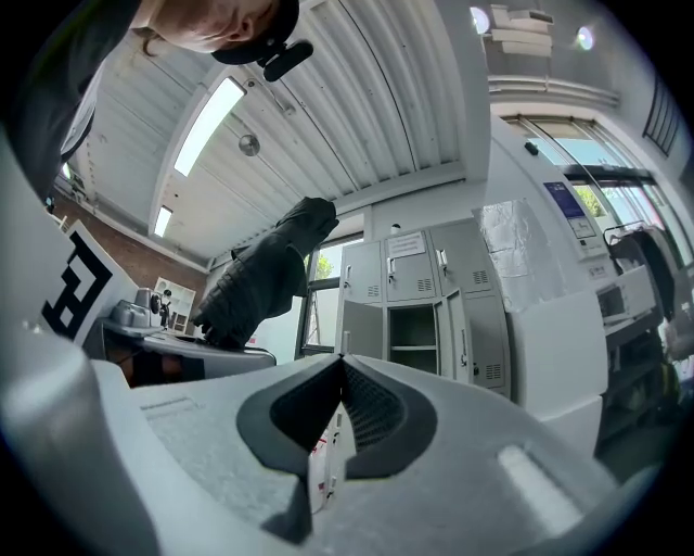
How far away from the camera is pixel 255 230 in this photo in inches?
99.69

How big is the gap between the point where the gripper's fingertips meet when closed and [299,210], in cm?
18.8

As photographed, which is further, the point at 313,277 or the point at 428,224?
the point at 313,277

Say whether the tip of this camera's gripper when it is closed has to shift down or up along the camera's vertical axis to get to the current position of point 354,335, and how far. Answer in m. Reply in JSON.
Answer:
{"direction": "down", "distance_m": 0.222}

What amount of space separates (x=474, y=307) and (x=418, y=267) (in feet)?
1.160

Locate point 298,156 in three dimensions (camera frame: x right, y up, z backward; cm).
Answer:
(-50.5, 126.8, -147.6)

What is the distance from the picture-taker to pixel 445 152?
1.309 meters

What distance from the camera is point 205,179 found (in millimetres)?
1557

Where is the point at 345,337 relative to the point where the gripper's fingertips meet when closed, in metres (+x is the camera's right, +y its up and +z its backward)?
(0.002, -0.220, -0.604)

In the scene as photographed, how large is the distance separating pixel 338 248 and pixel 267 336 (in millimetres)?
1532

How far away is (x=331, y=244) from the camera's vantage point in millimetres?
2300

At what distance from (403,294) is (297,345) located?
4.759 ft

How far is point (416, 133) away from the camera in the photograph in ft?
3.894

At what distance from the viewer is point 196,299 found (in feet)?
10.042

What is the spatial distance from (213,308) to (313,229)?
15.5 centimetres

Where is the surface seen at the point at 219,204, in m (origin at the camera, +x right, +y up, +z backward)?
(-1.888, 1.069, -1.965)

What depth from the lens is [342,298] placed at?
1010 mm

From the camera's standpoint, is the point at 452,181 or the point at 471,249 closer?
the point at 471,249

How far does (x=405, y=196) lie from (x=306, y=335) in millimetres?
1963

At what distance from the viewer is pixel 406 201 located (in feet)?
5.344

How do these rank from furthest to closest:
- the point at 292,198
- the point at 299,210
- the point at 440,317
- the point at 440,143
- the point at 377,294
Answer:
the point at 292,198, the point at 440,143, the point at 377,294, the point at 440,317, the point at 299,210

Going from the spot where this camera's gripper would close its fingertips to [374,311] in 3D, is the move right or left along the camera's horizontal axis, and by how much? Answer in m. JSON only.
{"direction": "right", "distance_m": 0.158}

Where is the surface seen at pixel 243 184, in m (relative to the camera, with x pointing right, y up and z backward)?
(-1.306, 1.173, -1.716)

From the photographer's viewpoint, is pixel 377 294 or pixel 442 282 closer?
pixel 442 282

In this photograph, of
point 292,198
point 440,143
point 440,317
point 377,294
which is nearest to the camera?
point 440,317

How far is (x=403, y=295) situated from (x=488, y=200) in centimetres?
140.1

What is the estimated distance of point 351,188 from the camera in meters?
1.849
